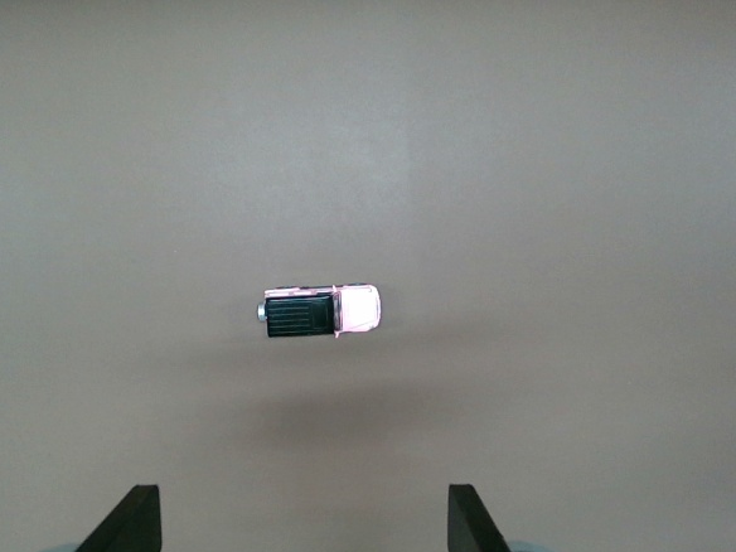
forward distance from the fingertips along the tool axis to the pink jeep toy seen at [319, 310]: 13.7 in
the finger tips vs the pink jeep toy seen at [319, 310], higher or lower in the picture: lower
